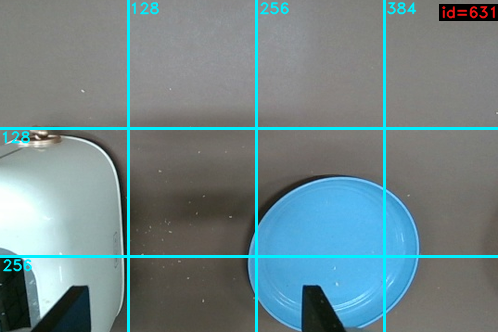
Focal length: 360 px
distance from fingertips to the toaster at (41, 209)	14.7 cm
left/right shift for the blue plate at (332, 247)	14.4 cm right
